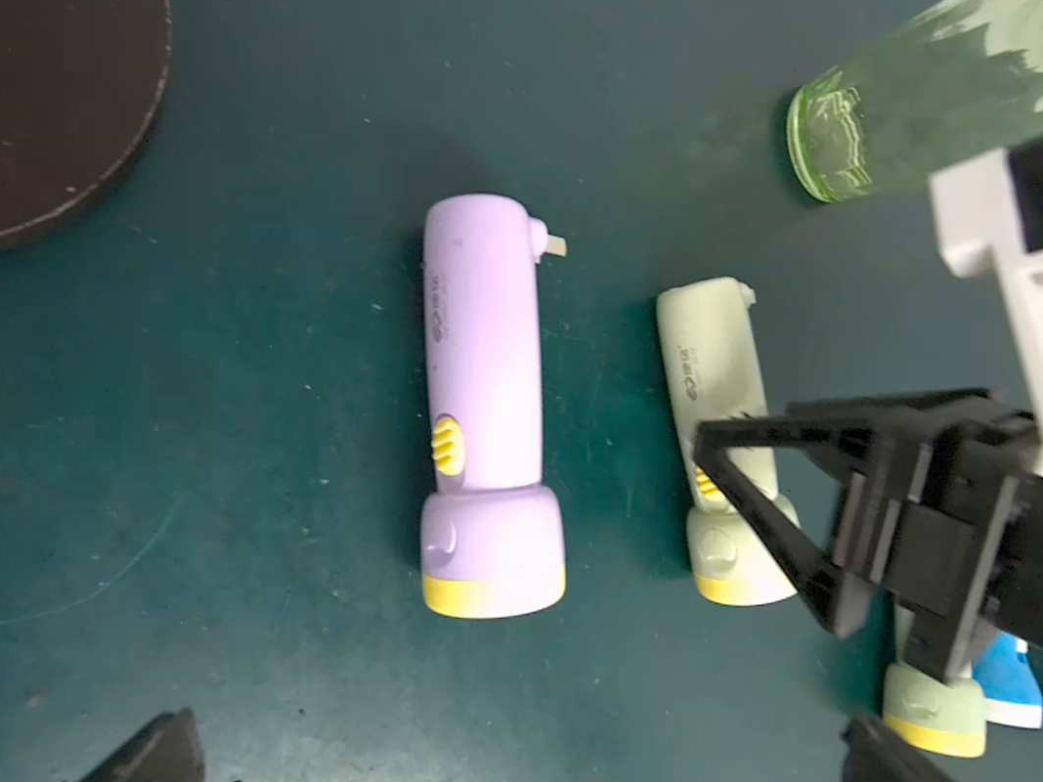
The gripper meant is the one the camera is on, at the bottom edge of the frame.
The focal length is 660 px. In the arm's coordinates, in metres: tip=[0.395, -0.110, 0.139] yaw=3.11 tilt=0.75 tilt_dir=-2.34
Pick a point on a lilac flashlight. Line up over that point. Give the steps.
Lilac flashlight: at (488, 398)
Going straight down, the gripper lands at: (302, 585)
Gap right in the image ≈ 0.046 m
Gap up in the image ≈ 0.053 m
Image right, in the arm's axes = (cos(yaw), sin(yaw)) = (cos(3.11), sin(3.11)) = (-1.000, 0.032)
Image up, in the arm's axes = (-sin(yaw), cos(yaw)) = (-0.032, -1.000)
Move = gap right × image right + gap up × image up = 0.046 × (-1.000, 0.032) + 0.053 × (-0.032, -1.000) = (-0.048, -0.052) m
New position = tip + move = (0.395, -0.110) + (-0.048, -0.052) = (0.347, -0.162) m
Distance to move = √((-0.048)² + (-0.052)²) = 0.071 m
Lined up before the move (within 0.02 m)? 0.071 ≥ 0.02, so no
